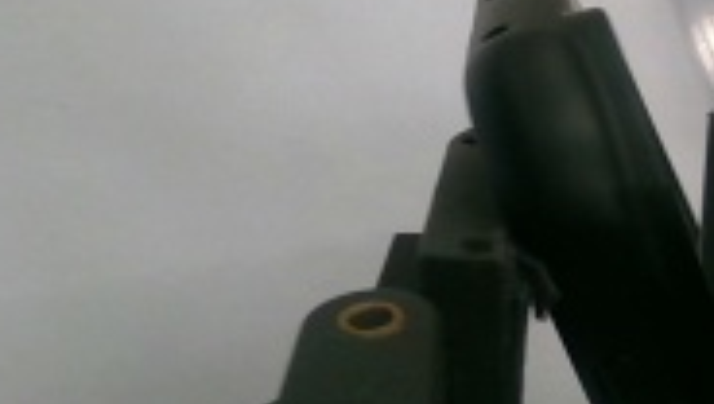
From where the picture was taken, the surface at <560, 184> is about 87 millimetres away.
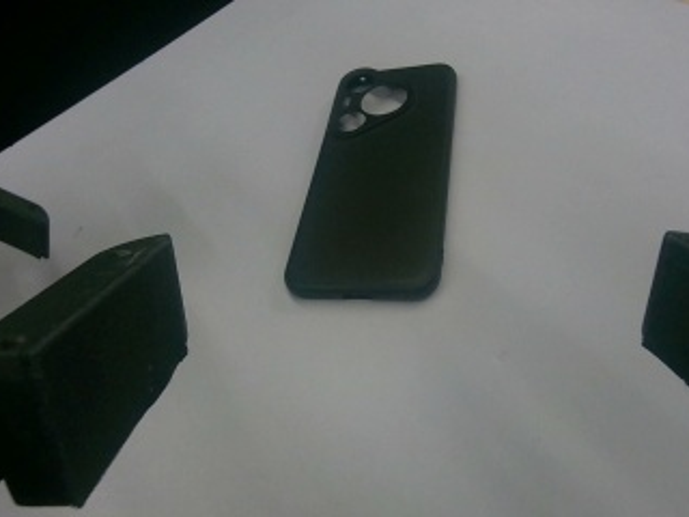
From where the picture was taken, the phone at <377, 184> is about 250 millimetres away.
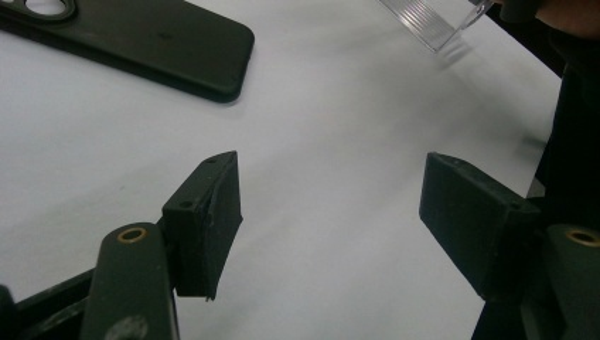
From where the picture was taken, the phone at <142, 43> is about 186 millimetres away.
